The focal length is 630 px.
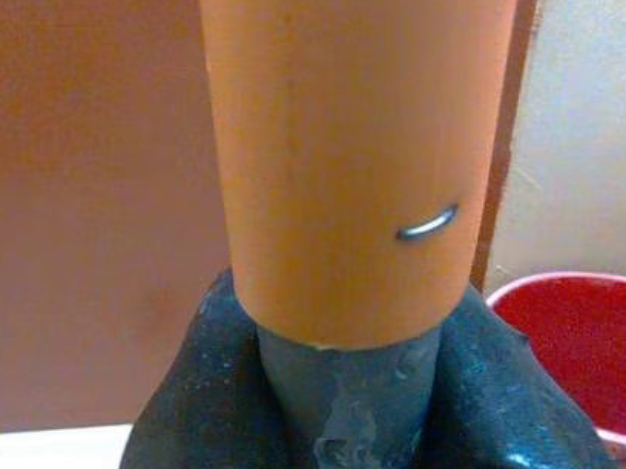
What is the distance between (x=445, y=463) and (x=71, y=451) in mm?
963

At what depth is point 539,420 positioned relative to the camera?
0.203 ft

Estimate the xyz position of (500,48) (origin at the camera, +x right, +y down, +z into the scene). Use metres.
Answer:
(0.019, -0.018, 0.064)

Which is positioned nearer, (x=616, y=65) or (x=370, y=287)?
(x=370, y=287)

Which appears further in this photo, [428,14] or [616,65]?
[616,65]

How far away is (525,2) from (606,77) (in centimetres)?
13.9

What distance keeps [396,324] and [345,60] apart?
0.082 feet

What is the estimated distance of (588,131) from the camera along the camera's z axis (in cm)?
74.9

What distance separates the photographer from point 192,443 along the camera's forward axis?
6.0 cm

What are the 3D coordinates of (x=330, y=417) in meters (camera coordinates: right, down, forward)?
(0.002, 0.020, 0.066)

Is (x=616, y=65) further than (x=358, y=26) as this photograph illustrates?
Yes

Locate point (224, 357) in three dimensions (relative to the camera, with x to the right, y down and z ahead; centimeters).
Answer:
(-1.0, 1.4, 6.9)

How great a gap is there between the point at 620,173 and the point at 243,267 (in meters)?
0.834

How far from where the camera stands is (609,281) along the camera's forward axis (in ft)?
2.623

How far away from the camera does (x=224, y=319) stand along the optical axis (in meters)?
0.073

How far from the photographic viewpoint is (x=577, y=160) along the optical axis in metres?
0.777

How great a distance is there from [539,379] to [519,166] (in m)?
0.751

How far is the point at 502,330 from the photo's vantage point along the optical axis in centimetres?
7.3

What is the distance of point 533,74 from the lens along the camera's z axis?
27.42 inches

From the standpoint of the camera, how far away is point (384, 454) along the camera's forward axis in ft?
0.230
